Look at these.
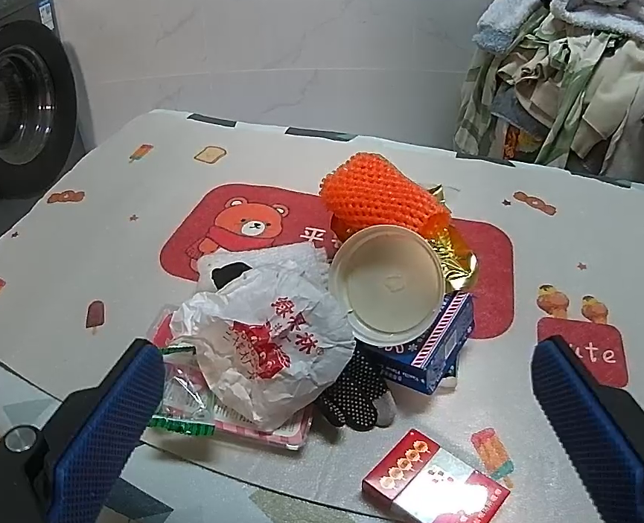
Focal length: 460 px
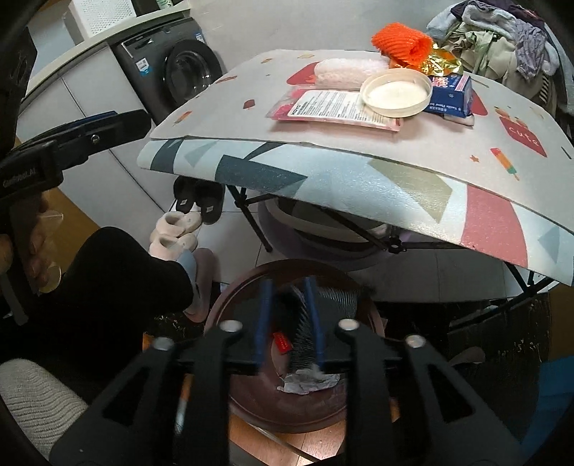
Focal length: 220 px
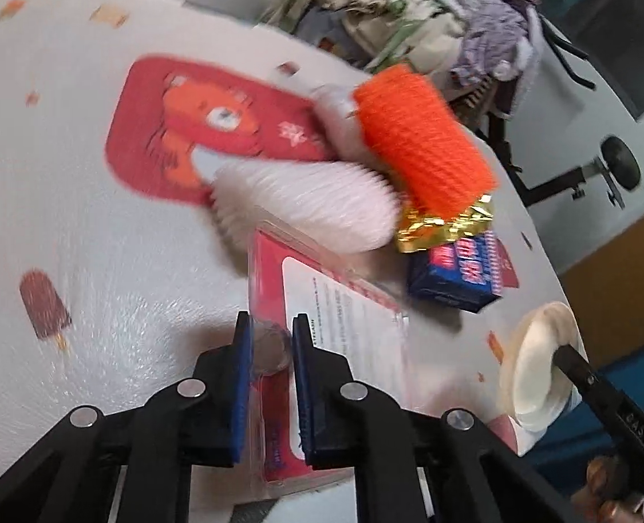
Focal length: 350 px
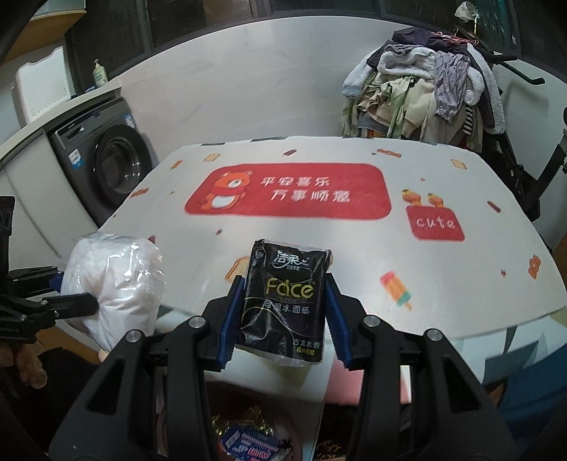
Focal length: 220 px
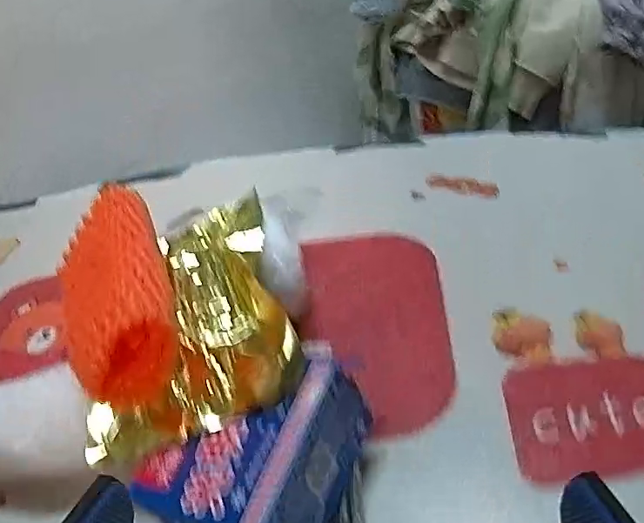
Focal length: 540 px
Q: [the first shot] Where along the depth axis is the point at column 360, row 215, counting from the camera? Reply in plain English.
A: It's 38.2 centimetres away.
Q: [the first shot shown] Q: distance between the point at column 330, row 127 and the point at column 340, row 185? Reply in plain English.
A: About 101.6 centimetres, straight-line.
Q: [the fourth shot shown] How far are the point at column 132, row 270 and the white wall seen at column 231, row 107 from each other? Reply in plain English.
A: 119.4 centimetres
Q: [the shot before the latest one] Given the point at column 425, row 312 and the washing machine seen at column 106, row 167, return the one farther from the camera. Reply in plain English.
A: The washing machine seen at column 106, row 167 is farther.
